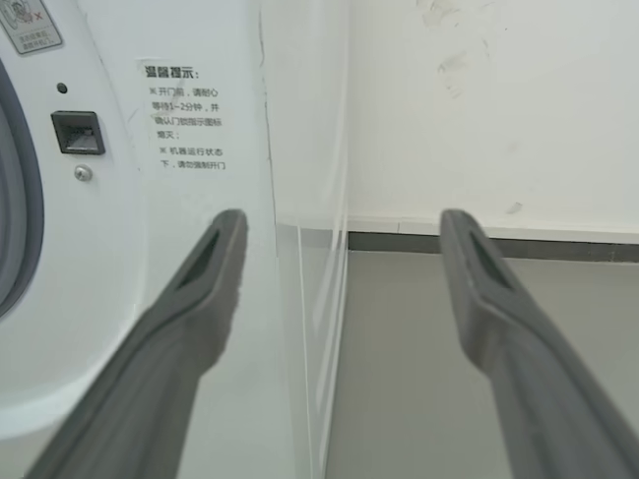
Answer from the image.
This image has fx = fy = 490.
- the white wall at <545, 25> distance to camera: 0.698 metres.
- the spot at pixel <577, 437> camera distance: 0.065 metres.
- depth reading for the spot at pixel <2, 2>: 0.210 metres.
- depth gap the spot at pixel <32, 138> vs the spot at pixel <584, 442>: 0.185 metres.
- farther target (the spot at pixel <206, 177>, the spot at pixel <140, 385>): The spot at pixel <206, 177>.
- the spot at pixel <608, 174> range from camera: 0.812 metres.
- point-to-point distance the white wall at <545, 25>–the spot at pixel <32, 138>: 0.720 metres.
